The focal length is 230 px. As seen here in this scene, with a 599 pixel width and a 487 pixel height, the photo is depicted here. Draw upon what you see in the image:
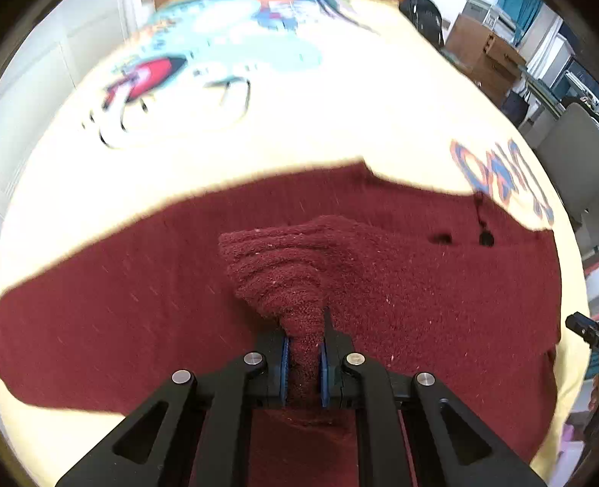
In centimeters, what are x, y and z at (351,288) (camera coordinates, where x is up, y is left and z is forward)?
(-2.8, -3.3, 14.3)

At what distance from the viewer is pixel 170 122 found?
0.777 ft

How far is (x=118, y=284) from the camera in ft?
0.438

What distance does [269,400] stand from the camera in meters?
0.060

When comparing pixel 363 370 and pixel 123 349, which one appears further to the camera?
pixel 123 349

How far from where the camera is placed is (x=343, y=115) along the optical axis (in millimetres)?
262

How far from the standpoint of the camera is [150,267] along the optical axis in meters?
0.142

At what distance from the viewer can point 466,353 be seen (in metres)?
0.135

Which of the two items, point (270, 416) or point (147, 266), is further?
point (147, 266)

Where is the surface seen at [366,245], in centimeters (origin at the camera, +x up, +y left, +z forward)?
(-0.1, -4.6, 15.6)

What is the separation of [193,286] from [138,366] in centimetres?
7.1

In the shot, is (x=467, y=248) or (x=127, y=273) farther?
(x=467, y=248)

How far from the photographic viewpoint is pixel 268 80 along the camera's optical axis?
28.8 centimetres

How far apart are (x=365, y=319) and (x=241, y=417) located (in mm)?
106

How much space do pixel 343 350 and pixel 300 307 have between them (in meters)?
0.028

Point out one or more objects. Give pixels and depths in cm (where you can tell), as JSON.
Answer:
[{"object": "dark red knitted sweater", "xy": [414, 300], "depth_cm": 14.5}, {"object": "yellow printed bedsheet", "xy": [300, 129], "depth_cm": 24.2}, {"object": "white wall", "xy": [53, 72]}]

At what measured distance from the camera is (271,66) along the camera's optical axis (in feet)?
1.022

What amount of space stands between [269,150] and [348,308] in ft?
0.564
